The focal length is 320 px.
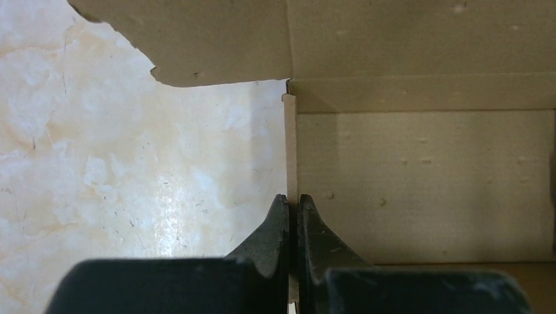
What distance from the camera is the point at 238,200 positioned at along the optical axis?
0.19 m

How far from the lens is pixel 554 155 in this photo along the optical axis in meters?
0.17

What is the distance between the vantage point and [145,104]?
190 millimetres

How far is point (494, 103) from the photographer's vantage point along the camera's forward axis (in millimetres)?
157

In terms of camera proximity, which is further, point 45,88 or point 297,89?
point 45,88

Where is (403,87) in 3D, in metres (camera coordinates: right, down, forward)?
(0.055, -0.030, 0.136)

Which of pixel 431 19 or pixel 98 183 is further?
pixel 98 183

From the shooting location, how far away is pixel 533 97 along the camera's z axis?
0.482 ft

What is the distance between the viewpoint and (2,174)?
0.20 m

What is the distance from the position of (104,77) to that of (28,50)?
0.05 meters

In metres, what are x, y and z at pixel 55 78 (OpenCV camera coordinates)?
(-0.132, -0.047, 0.194)

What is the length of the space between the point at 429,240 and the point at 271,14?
0.15m

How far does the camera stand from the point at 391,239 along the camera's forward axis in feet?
0.56

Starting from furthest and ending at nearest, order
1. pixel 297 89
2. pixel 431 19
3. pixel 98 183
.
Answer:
1. pixel 98 183
2. pixel 297 89
3. pixel 431 19

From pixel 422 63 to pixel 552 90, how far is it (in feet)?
0.26

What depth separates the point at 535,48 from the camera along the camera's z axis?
0.10m

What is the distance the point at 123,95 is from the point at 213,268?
0.19 m

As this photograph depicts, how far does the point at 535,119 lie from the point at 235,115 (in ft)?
0.55

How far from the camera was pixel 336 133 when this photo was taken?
0.17 meters

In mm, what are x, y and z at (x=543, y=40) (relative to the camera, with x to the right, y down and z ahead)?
(84, -37, 95)

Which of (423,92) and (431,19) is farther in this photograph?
(423,92)

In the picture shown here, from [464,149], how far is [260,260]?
0.15 meters

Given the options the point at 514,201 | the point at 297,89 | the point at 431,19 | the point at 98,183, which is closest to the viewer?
the point at 431,19
